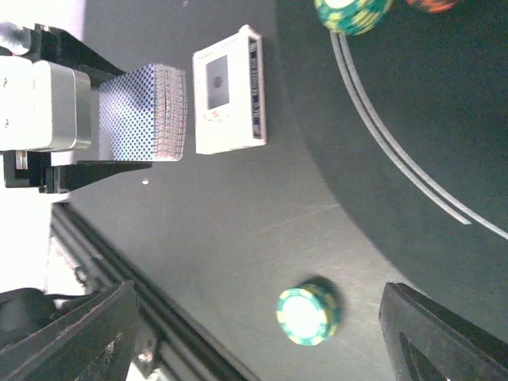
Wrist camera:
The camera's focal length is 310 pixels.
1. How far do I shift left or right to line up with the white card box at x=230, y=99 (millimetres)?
left 22 mm
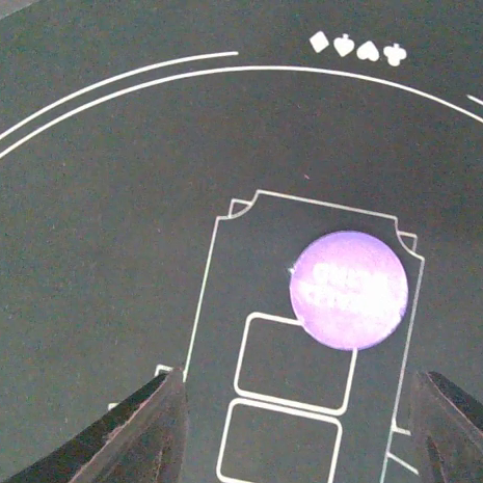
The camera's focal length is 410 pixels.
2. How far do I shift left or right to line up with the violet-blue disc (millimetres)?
right 20 mm
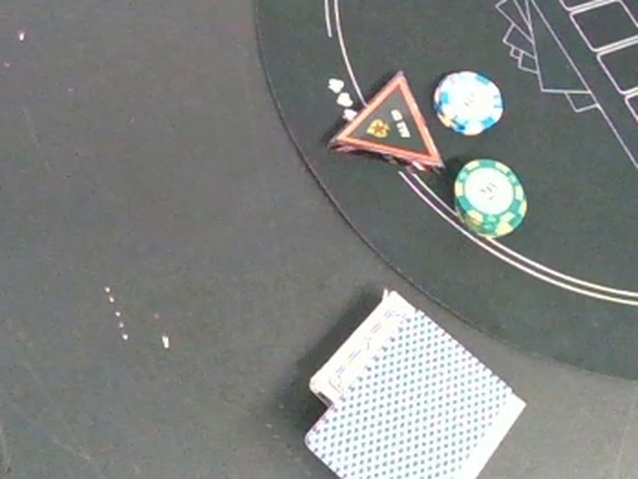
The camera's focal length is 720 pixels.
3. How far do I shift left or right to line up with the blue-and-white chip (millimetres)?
right 83 mm
